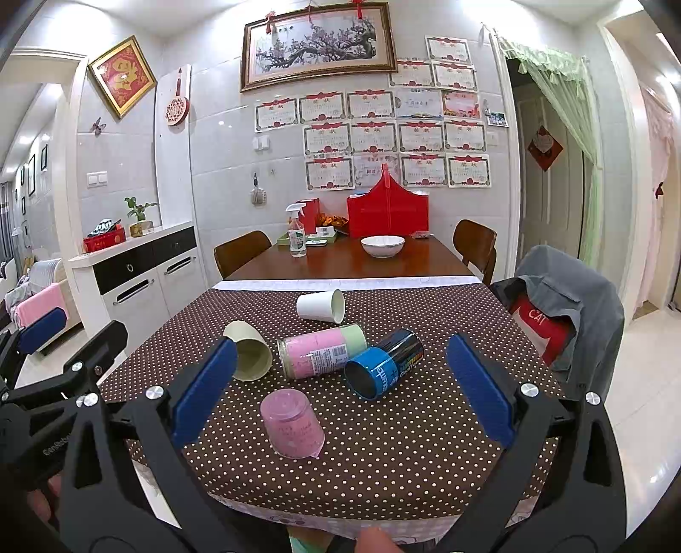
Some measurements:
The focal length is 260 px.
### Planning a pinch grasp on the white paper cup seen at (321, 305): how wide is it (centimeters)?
Approximately 6 centimeters.

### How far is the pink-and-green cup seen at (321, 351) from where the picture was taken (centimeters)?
Close to 37 centimeters.

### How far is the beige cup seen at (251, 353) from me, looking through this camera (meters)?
Looks like 0.41 meters.

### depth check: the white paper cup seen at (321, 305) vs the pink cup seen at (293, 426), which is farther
The white paper cup is the farther one.

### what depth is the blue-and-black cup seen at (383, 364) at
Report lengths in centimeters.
It's 33 centimeters away.

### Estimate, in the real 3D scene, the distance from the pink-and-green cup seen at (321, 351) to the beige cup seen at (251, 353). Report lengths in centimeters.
Looks like 13 centimeters.

